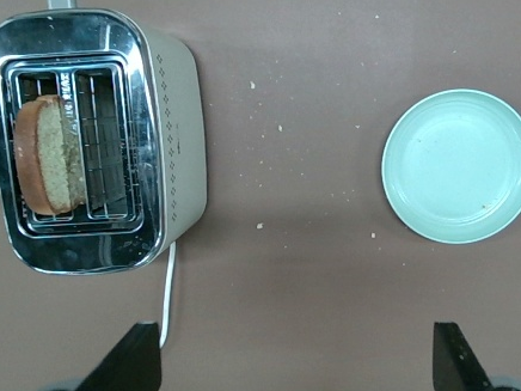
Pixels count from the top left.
Operator: Does the slice need moving right or left to be centred horizontally in the frame?
Robot: right
Operator: Which direction on screen, down or up, brings the toaster to the slice?
Robot: down
Operator: The toaster left or right of gripper?
Robot: left
